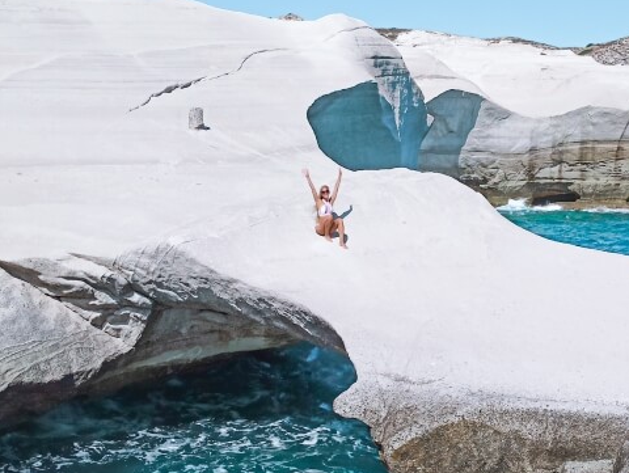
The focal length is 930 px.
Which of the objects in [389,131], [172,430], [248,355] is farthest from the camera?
[389,131]

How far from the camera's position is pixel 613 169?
101 feet

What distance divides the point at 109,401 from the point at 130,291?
191 centimetres

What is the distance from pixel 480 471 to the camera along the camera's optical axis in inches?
276

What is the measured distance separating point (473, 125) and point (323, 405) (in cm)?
2103

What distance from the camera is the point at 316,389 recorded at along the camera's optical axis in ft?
38.4

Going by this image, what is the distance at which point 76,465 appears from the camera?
9492 mm

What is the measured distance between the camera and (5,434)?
9.87 metres

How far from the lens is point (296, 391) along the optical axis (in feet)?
38.3

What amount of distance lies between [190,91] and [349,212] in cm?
623

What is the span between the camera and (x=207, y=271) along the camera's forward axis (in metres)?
9.13

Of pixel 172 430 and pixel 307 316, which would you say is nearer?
pixel 307 316

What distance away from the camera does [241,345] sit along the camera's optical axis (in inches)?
454

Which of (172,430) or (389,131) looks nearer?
(172,430)

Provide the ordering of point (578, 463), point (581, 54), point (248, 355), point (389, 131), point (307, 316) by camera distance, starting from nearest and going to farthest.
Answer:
point (578, 463), point (307, 316), point (248, 355), point (389, 131), point (581, 54)

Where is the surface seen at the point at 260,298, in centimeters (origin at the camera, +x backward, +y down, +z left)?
(-891, 59, 51)

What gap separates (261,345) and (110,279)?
2.75 m

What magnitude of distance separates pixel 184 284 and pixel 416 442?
10.6 feet

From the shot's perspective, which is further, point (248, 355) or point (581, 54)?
point (581, 54)

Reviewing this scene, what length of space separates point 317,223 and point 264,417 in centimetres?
242

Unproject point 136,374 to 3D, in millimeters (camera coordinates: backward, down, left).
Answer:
(-10868, 1588, 2043)

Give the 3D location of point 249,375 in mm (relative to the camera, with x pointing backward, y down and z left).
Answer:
(-12124, 1799, 837)

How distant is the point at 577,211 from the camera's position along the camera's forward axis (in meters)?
30.1
